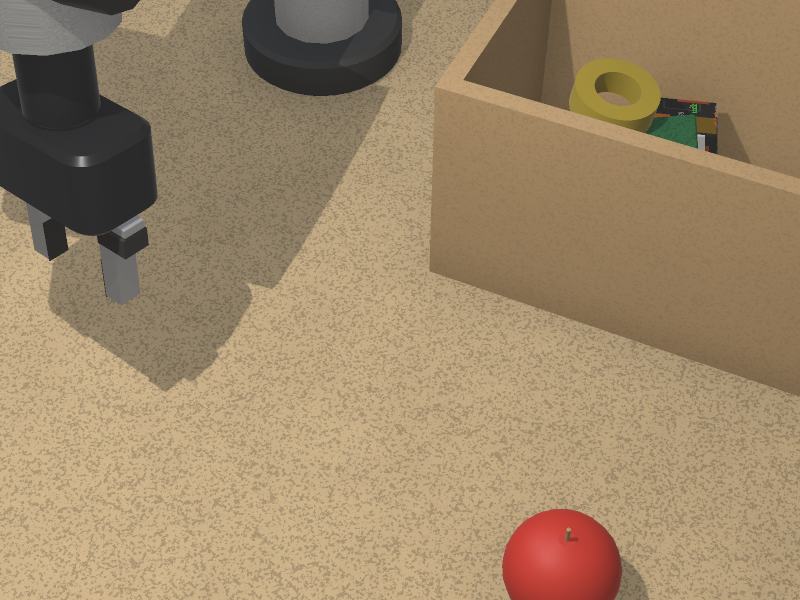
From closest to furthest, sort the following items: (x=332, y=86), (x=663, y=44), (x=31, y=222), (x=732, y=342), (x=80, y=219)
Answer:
(x=80, y=219) → (x=31, y=222) → (x=732, y=342) → (x=663, y=44) → (x=332, y=86)

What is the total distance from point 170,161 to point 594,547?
0.481 m

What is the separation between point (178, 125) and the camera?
1.077m

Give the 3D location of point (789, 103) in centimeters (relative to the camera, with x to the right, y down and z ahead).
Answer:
(27.9, -14.1, 96.8)

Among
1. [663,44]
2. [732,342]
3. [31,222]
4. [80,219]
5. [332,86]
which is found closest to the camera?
[80,219]

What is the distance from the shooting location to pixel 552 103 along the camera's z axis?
106.2cm

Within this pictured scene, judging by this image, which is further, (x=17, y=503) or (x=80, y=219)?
(x=17, y=503)

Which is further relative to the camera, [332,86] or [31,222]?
[332,86]

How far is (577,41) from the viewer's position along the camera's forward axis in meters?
1.010

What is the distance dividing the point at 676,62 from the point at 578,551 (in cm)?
40.6

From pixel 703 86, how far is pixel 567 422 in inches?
11.14

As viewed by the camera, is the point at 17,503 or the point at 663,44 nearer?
the point at 17,503

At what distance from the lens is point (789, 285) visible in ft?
2.736

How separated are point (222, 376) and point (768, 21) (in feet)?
1.463

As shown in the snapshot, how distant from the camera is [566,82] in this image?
1042 millimetres

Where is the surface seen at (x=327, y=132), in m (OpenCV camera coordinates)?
(-0.058, -0.133, 1.073)

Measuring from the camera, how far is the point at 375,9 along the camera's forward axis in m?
1.123

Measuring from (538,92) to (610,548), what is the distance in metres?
0.418

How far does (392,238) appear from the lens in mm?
994

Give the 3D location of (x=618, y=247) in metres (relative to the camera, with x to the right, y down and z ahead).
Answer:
(0.142, -0.034, 0.874)

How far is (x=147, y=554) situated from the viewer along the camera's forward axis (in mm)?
816

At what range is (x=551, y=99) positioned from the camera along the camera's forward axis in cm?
106.0

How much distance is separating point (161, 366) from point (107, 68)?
32.9 centimetres
